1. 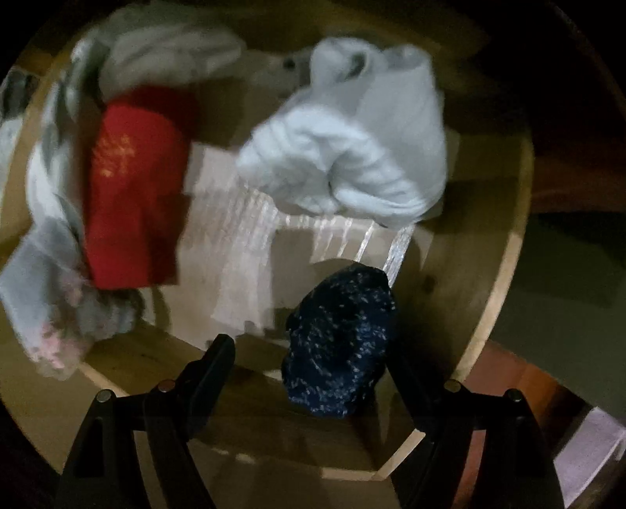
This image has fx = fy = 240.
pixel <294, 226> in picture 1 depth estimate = 13 cm.
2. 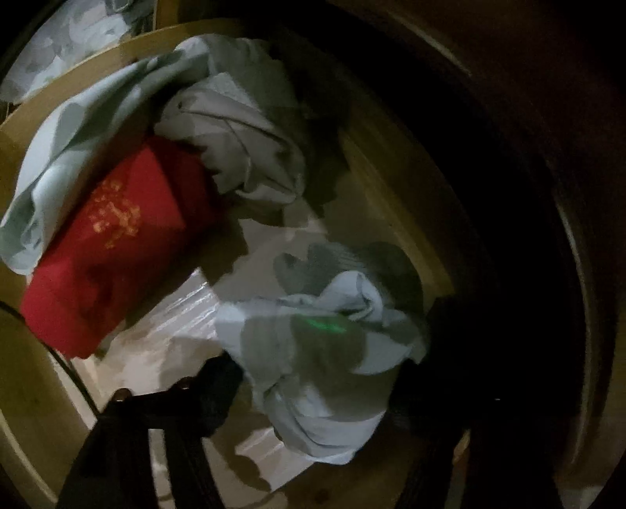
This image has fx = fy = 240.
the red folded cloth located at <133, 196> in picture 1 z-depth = 9 cm.
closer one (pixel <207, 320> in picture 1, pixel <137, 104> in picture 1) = Pixel <137, 104> in picture 1.
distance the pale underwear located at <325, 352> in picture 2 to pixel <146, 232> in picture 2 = 8 cm.
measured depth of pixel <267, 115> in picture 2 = 9 cm.
